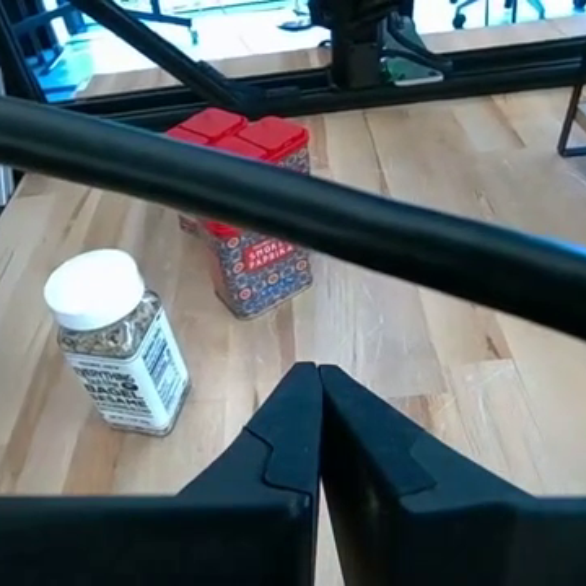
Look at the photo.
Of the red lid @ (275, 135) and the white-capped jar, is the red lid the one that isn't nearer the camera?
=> yes
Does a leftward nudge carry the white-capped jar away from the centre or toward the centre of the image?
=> away from the centre
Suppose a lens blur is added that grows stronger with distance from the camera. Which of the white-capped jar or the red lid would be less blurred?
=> the white-capped jar
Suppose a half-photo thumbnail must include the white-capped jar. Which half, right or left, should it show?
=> left
